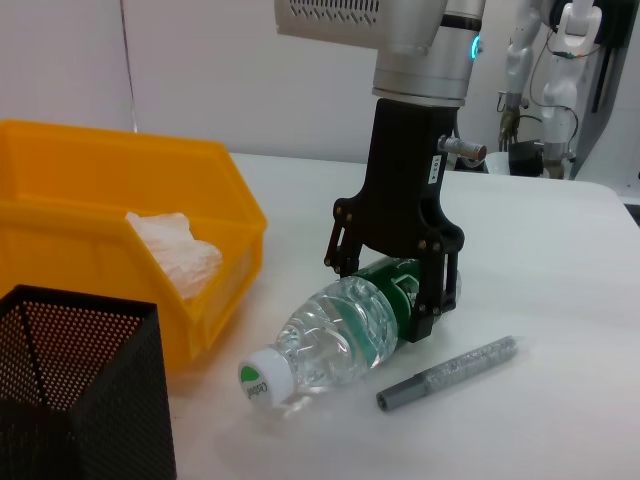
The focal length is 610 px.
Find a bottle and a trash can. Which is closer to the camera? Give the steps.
Bottle: at (330, 339), depth ≈ 35.1 cm
Trash can: at (120, 179), depth ≈ 47.2 cm
Compare the depths: 35.1 < 47.2
Answer: bottle
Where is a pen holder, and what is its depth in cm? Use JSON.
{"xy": [80, 379], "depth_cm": 30.7}
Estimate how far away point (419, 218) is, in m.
0.360
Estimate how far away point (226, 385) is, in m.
0.395
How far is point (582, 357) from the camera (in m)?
0.431
